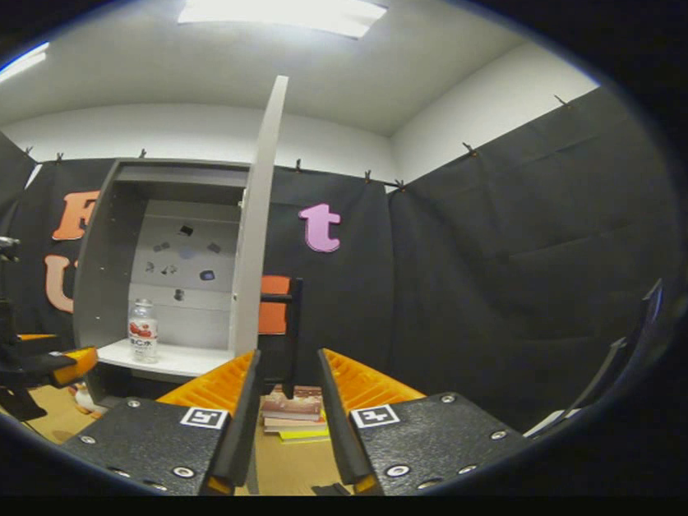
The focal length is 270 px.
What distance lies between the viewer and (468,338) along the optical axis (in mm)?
862

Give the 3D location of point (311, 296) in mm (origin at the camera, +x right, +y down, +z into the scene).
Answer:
(-130, 181, 1072)

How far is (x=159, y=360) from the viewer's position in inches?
20.35

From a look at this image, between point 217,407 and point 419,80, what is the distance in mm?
2374

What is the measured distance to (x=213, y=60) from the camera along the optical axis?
1.195m

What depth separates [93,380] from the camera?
1.186 ft

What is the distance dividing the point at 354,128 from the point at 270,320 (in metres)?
2.241

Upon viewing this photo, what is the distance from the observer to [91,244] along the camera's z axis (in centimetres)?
38.9

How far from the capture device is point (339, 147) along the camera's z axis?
85.01 inches

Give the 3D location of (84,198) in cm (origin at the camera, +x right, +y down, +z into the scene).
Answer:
(-113.5, -30.7, 70.5)

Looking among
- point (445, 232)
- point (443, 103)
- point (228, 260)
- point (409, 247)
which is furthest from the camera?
point (443, 103)

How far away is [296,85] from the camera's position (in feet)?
5.414

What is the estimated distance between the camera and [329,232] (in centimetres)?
118.8

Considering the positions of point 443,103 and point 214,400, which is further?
point 443,103

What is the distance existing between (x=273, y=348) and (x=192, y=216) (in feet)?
2.155

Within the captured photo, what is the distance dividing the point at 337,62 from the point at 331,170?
1.034 metres

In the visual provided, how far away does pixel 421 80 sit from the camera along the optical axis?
1.611 metres

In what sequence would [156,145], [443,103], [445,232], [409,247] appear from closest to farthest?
[445,232] → [409,247] → [156,145] → [443,103]

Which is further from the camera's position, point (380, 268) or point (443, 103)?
point (443, 103)

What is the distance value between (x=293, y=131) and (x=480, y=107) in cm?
156.5

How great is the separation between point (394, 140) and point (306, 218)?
1763 millimetres

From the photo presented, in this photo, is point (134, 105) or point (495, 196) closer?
point (495, 196)

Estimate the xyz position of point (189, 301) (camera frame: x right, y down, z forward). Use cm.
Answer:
(-50.2, 17.2, 74.4)
